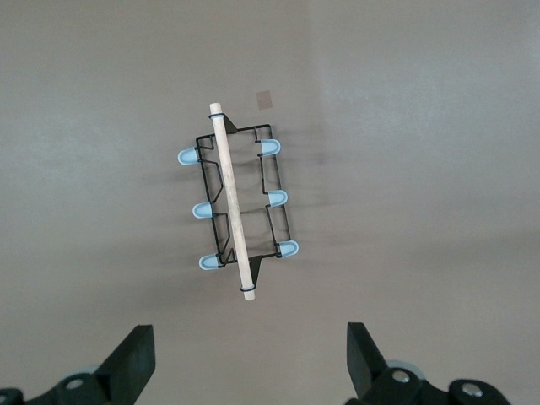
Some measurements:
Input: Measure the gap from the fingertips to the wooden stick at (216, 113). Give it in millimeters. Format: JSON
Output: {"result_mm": 291}
